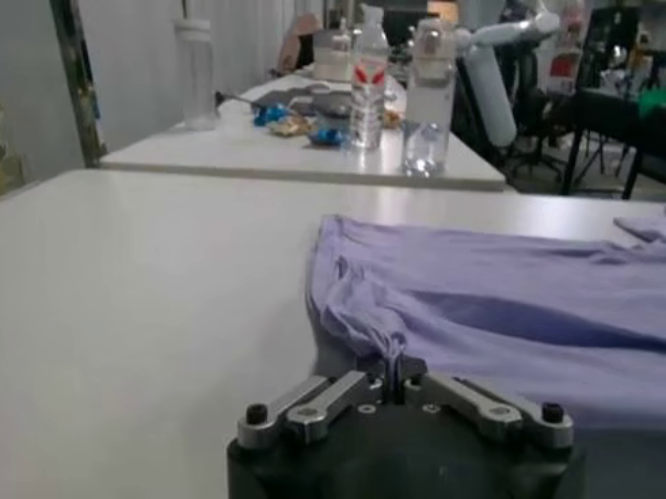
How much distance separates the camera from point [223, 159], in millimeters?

around 690 millimeters

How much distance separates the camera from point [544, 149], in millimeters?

around 3941 millimeters

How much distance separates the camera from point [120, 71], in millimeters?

around 2072 millimeters

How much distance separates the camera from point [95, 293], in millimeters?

around 333 millimeters

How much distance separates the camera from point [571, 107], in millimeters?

around 2847 millimeters

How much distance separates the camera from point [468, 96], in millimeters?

around 2147 millimeters

